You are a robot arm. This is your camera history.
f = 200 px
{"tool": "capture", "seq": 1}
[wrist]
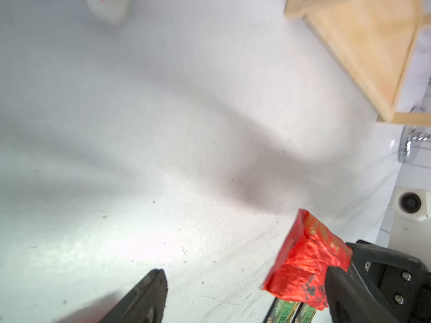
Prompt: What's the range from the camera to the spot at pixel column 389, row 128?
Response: about 38.7cm

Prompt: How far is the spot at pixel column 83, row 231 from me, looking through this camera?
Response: about 12.3cm

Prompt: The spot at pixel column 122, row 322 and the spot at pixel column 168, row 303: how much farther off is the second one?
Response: about 10.0cm

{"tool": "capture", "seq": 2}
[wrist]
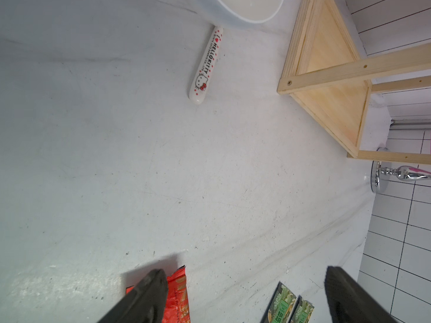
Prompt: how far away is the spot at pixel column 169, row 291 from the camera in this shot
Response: about 20.2cm

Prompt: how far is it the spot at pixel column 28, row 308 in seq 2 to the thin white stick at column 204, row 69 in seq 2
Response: about 22.7cm

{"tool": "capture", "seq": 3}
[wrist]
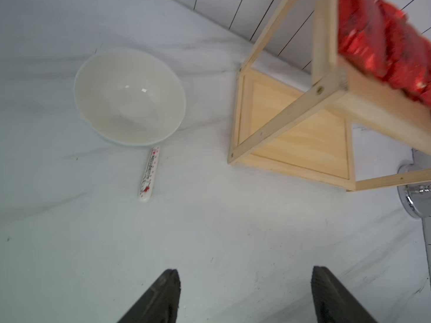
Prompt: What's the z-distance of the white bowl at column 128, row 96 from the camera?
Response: about 30.2cm

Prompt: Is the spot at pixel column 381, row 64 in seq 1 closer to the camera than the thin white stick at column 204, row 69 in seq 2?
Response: no

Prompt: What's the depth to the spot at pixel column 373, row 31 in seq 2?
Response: about 41.5cm

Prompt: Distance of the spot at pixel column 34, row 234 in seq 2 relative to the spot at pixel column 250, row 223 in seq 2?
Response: about 21.8cm

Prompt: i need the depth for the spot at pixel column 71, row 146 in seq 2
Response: about 16.1cm

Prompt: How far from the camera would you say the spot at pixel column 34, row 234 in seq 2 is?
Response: about 15.5cm

